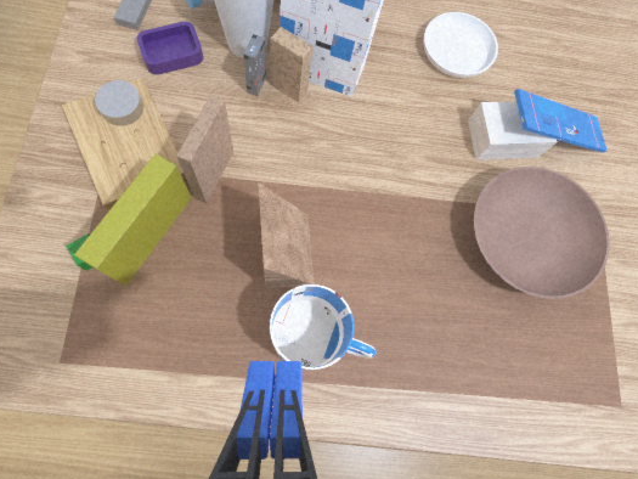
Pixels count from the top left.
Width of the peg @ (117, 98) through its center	50 mm
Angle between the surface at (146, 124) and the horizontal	1°
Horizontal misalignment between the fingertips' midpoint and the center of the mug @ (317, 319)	53 mm
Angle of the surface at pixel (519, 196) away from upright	61°
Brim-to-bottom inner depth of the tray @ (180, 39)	12 mm
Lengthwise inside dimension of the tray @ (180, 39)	61 mm
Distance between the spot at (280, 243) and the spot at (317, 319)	99 mm
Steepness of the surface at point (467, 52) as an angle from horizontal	0°
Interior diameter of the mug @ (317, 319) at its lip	75 mm
